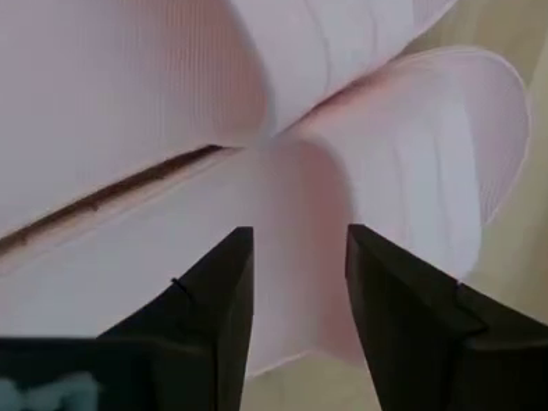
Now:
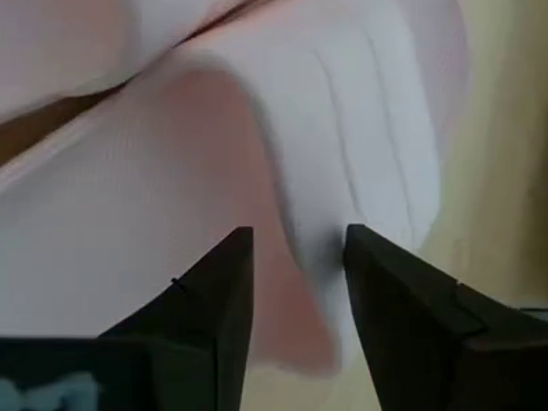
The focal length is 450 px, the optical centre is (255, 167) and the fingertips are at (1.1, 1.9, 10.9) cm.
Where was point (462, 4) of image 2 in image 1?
[530, 90]
